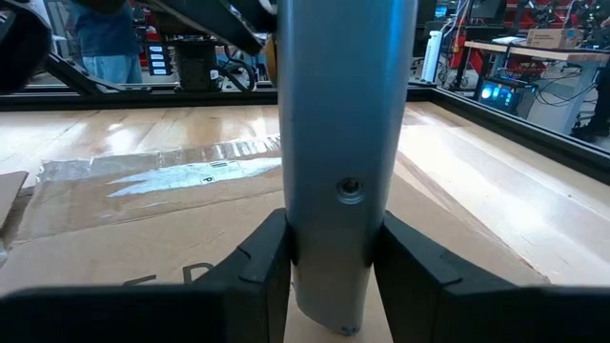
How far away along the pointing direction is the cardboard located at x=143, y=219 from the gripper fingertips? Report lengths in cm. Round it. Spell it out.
Eight centimetres.
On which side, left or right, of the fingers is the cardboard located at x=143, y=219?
Left.
